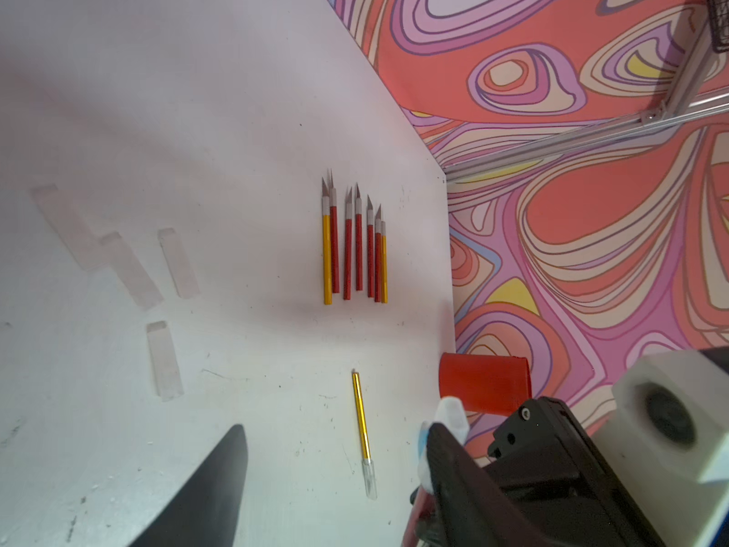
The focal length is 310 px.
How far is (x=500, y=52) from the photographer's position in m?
0.544

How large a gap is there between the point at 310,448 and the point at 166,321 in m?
0.182

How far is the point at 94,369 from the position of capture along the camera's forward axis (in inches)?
5.87

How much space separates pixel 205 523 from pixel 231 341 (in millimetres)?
173

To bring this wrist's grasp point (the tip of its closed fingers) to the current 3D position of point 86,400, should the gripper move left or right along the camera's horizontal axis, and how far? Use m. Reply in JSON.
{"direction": "left", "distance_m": 0.135}

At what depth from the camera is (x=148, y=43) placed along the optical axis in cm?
18.7

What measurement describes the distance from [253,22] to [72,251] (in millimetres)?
249

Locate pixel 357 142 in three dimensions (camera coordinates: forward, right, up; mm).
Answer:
(430, -12, 173)

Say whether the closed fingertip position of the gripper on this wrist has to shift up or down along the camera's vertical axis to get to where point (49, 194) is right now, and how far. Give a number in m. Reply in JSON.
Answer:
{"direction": "up", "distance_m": 0.086}

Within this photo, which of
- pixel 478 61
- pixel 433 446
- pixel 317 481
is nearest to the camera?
pixel 433 446

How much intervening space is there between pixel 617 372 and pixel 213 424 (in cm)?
75.9

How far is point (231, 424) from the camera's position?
0.217m

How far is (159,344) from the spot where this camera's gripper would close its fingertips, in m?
0.144

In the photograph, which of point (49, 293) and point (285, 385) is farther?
point (285, 385)

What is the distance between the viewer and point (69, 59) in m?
0.150

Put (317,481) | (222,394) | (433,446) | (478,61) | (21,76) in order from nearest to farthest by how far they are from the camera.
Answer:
(433,446) → (21,76) → (222,394) → (317,481) → (478,61)

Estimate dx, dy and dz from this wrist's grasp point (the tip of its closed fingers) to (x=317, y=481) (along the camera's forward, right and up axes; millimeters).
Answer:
(198, -38, -138)

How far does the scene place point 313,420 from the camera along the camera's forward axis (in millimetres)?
297

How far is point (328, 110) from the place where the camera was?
0.371 m

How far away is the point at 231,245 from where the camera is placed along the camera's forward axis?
9.10 inches

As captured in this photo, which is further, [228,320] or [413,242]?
[413,242]

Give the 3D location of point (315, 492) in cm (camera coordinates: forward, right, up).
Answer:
(28.9, -4.8, -19.4)

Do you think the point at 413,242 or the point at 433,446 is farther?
the point at 413,242

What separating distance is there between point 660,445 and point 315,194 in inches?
11.85

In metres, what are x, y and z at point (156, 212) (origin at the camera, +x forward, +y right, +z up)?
(0.183, -0.133, 0.036)

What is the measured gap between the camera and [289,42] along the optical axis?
1.041 ft

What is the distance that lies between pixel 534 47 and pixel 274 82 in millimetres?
485
